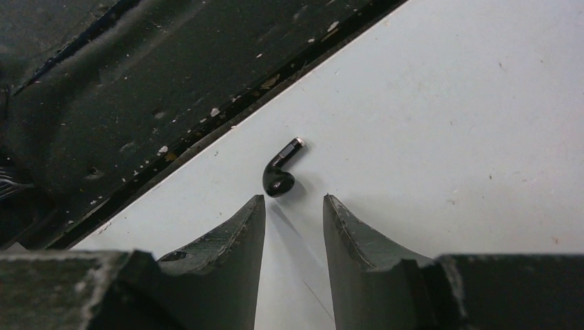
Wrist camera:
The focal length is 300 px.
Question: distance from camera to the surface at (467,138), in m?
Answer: About 0.150 m.

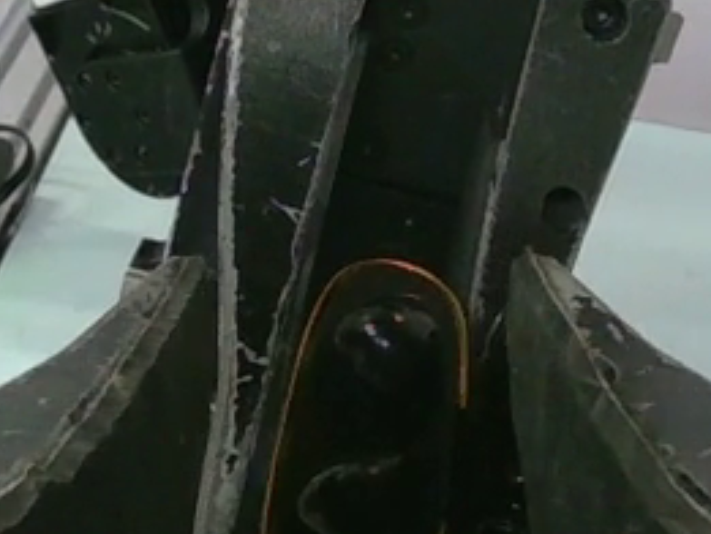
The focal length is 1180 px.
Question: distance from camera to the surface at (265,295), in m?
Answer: About 0.175 m.

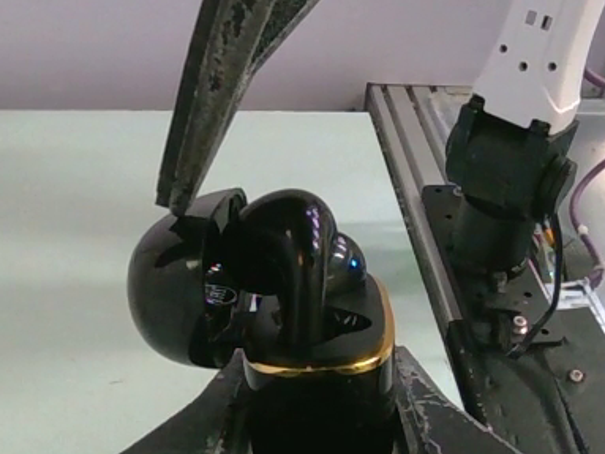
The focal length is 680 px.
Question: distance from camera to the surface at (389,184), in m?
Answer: About 0.657 m.

